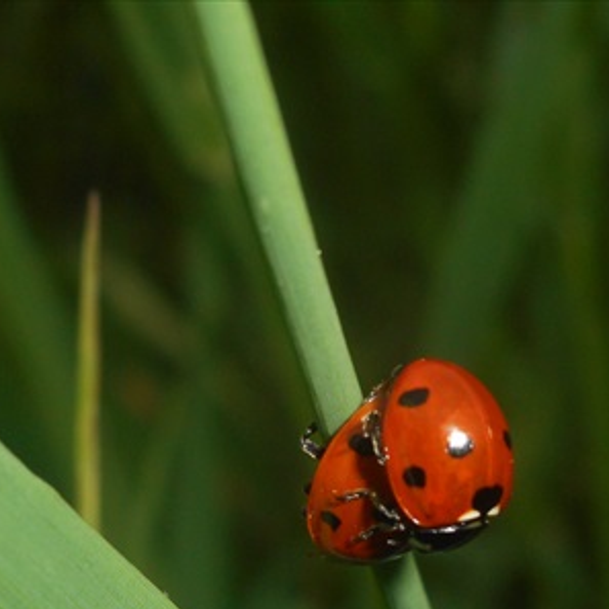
the narrow grass blade at pixel x=91, y=370 z distance from camera (cm): 8.7
point x=554, y=68 or point x=56, y=562 nearer camera: point x=56, y=562
farther of point x=521, y=173 and the mating ladybug pair at pixel x=411, y=468: point x=521, y=173
